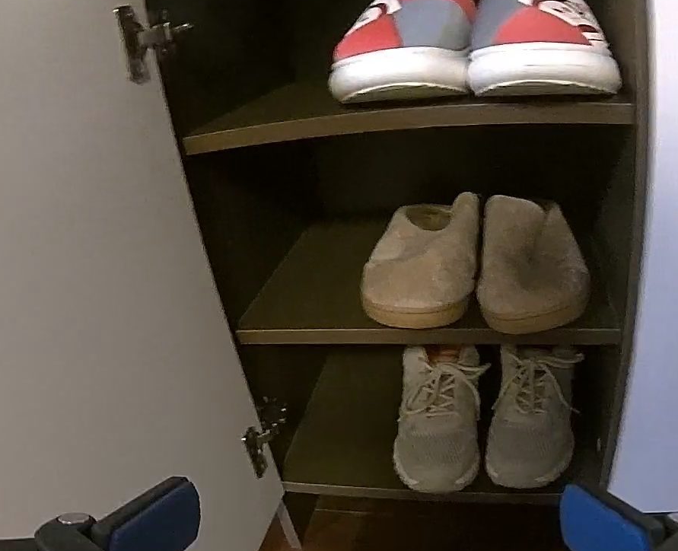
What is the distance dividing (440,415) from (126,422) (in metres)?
0.33

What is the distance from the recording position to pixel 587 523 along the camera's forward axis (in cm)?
10.2

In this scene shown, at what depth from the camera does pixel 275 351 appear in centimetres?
65.6

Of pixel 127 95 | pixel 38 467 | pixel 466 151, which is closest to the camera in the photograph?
pixel 38 467

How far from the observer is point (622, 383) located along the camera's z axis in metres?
0.45

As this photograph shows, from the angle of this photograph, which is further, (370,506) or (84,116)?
(370,506)

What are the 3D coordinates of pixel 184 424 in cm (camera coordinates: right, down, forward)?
(-13.7, 12.7, 47.7)

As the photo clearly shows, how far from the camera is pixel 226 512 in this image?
1.738ft

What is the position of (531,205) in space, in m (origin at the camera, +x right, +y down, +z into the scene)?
(0.185, -0.072, 0.535)

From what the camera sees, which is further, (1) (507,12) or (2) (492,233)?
(2) (492,233)

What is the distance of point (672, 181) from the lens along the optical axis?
0.36 m

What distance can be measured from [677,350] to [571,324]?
9.8 centimetres

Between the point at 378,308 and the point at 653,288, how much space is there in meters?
0.23

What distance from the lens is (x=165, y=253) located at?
1.522 ft

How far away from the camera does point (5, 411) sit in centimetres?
29.9

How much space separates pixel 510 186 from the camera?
71.7 cm

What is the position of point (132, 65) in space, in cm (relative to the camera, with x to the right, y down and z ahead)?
(-16.4, -16.9, 41.2)

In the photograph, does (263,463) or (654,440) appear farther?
(263,463)

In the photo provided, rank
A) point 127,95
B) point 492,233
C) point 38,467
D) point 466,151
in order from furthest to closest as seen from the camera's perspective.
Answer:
1. point 466,151
2. point 492,233
3. point 127,95
4. point 38,467

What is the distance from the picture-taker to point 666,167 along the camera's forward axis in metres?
0.36

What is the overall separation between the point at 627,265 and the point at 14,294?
1.431ft

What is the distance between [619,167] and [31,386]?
18.18 inches

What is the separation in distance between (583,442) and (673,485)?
125 millimetres
